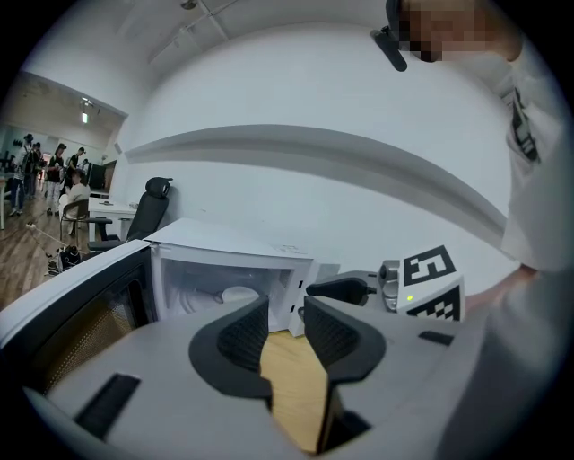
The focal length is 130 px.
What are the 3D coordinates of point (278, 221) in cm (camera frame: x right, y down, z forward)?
(-4.8, -4.8, 73.0)

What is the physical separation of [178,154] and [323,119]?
125.7cm

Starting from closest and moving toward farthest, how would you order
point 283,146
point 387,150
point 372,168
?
point 387,150 → point 372,168 → point 283,146

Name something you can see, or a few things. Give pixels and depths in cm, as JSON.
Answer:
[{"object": "pale white dish", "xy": [238, 295], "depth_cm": 34.5}]

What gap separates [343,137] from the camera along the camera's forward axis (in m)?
0.500

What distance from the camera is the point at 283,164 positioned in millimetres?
711

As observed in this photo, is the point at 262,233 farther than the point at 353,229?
Yes

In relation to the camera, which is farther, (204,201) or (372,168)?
(204,201)

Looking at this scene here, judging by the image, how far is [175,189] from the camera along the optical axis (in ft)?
3.116

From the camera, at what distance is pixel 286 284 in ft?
1.143

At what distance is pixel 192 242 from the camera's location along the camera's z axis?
22.7 centimetres

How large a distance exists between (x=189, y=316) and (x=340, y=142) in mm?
741

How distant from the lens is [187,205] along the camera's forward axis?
2.973 feet

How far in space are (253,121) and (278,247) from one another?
2.144 ft

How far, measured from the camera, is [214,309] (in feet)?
0.254

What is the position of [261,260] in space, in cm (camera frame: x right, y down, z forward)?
(-5.4, 6.4, 27.5)

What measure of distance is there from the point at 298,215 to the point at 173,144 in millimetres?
1375

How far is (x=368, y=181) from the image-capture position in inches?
23.87
